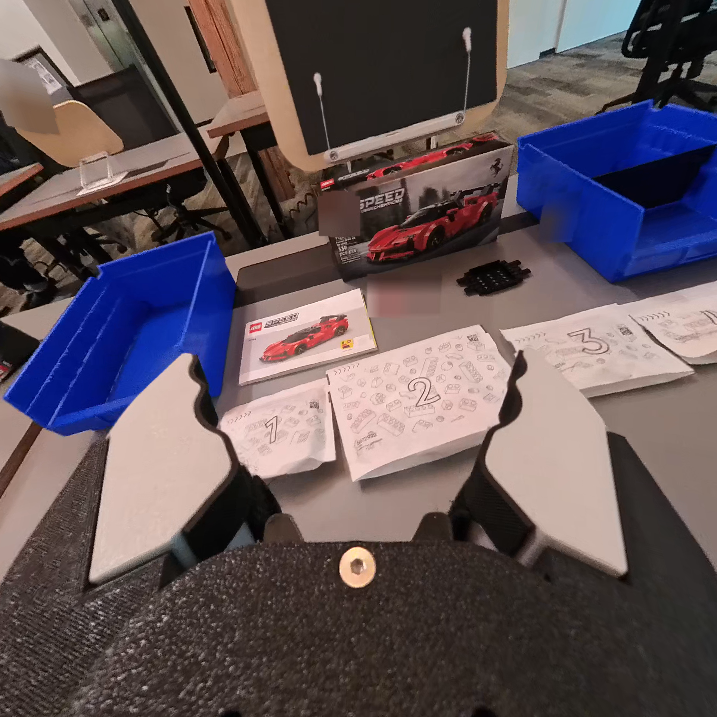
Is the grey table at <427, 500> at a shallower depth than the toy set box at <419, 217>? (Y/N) Y
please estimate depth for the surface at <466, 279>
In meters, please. Depth: 0.441m.
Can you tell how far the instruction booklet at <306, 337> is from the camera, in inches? It's roughly 17.4in from the lens.
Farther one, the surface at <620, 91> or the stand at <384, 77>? Probably the surface at <620, 91>.
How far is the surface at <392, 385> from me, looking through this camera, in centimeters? Maybe 34.3cm.
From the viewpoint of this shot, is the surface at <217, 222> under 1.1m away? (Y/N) N
